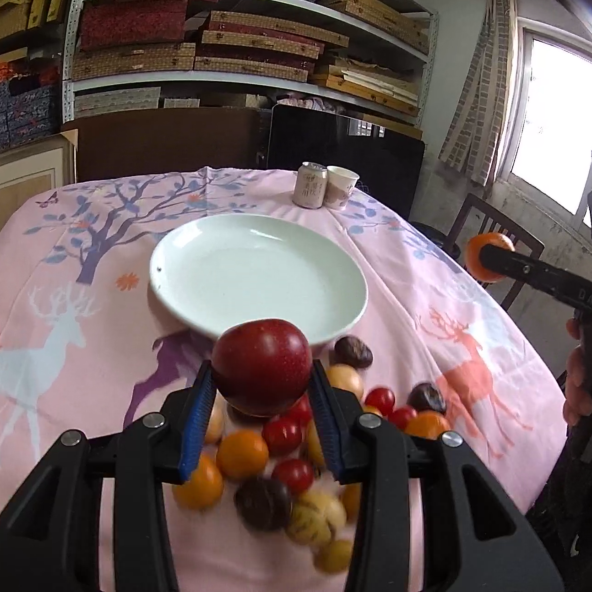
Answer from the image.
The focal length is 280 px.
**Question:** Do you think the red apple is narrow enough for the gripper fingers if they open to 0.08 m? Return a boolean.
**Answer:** true

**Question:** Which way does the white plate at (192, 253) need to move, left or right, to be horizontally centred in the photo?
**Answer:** right

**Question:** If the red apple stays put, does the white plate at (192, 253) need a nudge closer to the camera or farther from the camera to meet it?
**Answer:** closer

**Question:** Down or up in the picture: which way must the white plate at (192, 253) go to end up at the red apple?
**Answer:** down

